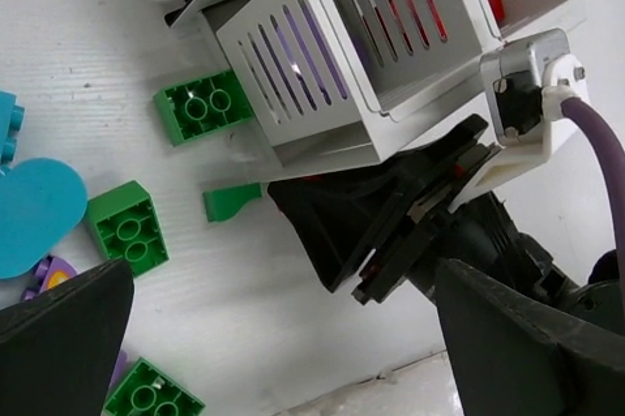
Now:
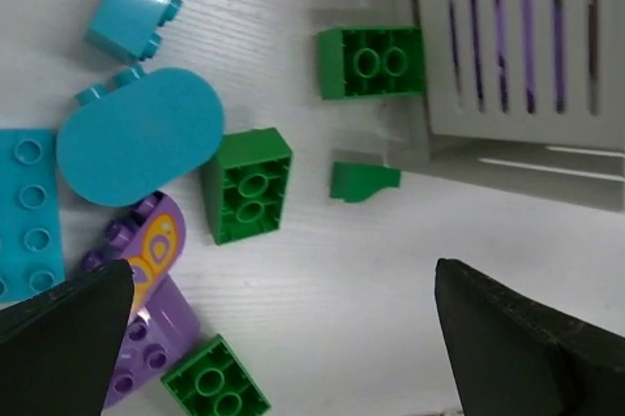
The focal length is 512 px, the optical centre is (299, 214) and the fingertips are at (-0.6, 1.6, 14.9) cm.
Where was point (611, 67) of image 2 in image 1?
[333, 64]
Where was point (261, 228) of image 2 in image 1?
[153, 262]
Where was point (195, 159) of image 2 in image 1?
[69, 223]
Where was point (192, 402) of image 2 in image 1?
out of view
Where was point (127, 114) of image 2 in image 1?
[2, 204]
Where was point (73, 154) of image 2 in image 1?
out of view
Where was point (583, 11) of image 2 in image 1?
[310, 30]
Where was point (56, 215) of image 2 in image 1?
out of view
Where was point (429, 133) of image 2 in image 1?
[272, 146]
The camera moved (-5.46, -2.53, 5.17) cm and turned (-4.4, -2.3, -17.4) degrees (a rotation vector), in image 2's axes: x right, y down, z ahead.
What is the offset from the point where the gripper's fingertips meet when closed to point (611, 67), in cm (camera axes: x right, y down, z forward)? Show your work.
Same point in image 1: (333, 64)
Lens distortion: small
With the camera's turn undone = (333, 64) rotated by (4.4, 2.3, 17.4) degrees = (405, 41)
Shift in x = 405 − 611 = -206 px
Pixels from centre = 405 − 299 = 106 px
Depth = (focal length × move right − pixels from centre × move ahead) ÷ shift = (512 × (-5.46) − 106 × 5.17) ÷ (-206) = (-2795.52 − 548.02) ÷ (-206) = -3343.54 ÷ (-206) = 16.2 cm
Right of the camera = (x − centre x) × depth ÷ focal length = (611 − 299) × 16.2 ÷ 512 = 9.9 cm
Down from the camera = (y − centre y) × depth ÷ focal length = (67 − 214) × 16.2 ÷ 512 = -4.7 cm
Offset = (right, down, depth) − fingertips = (9.9, -4.7, 16.2) − (-0.6, 1.6, 14.9) = (10.5, -6.3, 1.3) cm
Between the fingers? no
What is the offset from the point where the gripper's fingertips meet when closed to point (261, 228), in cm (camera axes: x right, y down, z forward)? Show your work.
Same point in image 1: (153, 262)
Lens distortion: small
With the camera's turn undone = (153, 262) rotated by (4.4, 2.3, 17.4) degrees = (173, 181)
Shift in x = 173 − 261 = -88 px
Pixels from centre = 173 − 299 = -126 px
Depth = (focal length × move right − pixels from centre × move ahead) ÷ shift = (512 × (-5.46) − (-126) × 5.17) ÷ (-88) = (-2795.52 − (-651.42)) ÷ (-88) = -2144.1 ÷ (-88) = 24.4 cm
Right of the camera = (x − centre x) × depth ÷ focal length = (261 − 299) × 24.4 ÷ 512 = -1.8 cm
Down from the camera = (y − centre y) × depth ÷ focal length = (228 − 214) × 24.4 ÷ 512 = 0.7 cm
Offset = (right, down, depth) − fingertips = (-1.8, 0.7, 24.4) − (-0.6, 1.6, 14.9) = (-1.2, -0.9, 9.5) cm
Between the fingers? no
